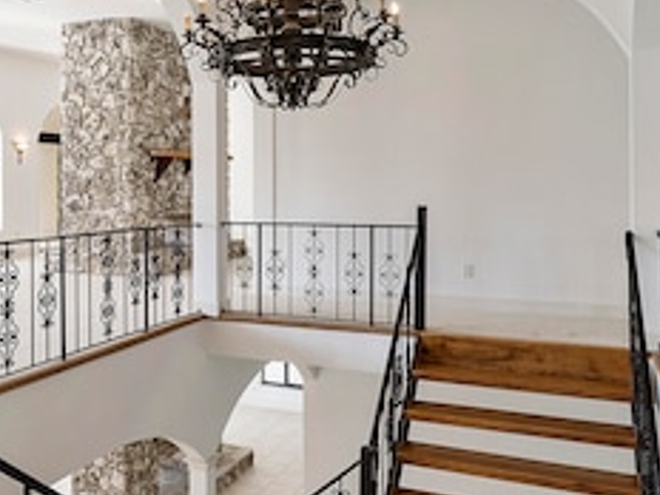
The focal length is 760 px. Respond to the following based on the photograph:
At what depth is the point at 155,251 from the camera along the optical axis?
851 cm

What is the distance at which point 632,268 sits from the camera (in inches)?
203

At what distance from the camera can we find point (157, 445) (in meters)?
8.28

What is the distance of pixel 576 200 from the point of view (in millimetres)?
6999

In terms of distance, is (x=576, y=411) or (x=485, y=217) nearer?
(x=576, y=411)

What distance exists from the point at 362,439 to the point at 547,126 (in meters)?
3.30

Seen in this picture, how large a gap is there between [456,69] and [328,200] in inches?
69.6

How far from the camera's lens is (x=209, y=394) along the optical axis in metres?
6.32

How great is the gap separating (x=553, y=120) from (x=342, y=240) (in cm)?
224

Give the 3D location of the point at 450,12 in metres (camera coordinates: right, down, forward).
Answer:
(1.10, -2.24, 7.14)

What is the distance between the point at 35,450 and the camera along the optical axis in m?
4.42

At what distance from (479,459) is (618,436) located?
33.4 inches

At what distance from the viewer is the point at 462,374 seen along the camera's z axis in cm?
555

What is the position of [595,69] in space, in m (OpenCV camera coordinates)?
(2.29, -1.60, 6.85)

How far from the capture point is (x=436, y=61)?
23.7 ft

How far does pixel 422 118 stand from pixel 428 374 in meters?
2.76

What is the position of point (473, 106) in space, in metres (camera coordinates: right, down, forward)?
(1.30, -1.34, 7.17)

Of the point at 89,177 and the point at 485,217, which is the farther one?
the point at 89,177

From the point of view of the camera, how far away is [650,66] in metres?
5.08

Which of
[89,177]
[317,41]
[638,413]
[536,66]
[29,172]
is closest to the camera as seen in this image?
[317,41]

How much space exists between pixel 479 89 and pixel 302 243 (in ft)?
7.52

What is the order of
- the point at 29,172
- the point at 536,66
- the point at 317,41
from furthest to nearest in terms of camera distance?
the point at 29,172, the point at 536,66, the point at 317,41
